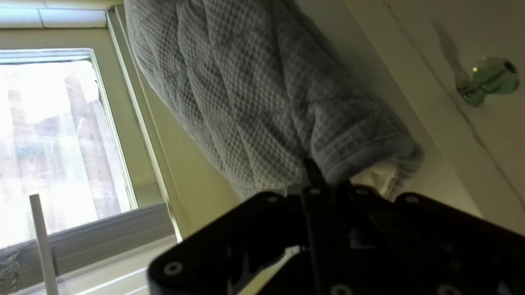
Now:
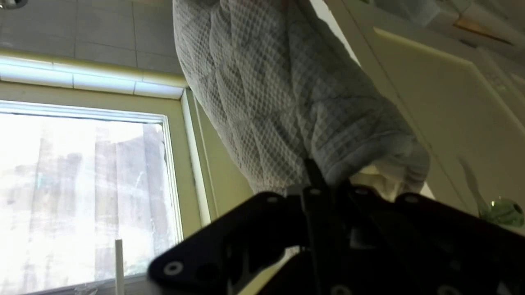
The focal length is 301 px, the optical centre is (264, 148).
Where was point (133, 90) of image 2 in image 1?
[41, 21]
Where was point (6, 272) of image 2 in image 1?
out of view
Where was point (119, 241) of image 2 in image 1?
[35, 195]
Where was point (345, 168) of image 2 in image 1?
on the gripper
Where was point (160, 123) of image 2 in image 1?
[88, 59]
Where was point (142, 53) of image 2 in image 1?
out of view
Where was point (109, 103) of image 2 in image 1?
[15, 42]
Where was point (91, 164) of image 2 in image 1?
[8, 117]
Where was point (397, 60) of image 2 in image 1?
out of view
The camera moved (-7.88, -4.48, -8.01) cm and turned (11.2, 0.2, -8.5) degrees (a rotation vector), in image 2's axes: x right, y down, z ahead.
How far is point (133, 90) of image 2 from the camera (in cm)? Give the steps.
Same point in image 1: (41, 21)
Lens distortion: small
With the camera's turn undone = (41, 21) rotated by (-11.2, -0.2, 8.5) degrees = (70, 57)
Disparity in x = 70 - 133 = -63 px
Pixels from centre = 70 - 264 = -194 px
Depth = (focal length * move right - pixels from centre * move ahead) / disparity = (301 * (-7.88) - (-194) * (-8.01)) / (-63) = (-2371.88 - 1553.94) / (-63) = -3925.82 / (-63) = 62.3 cm
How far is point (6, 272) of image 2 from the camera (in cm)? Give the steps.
Same point in image 1: out of view, so can't triangulate
Estimated depth ~ 42.7 cm
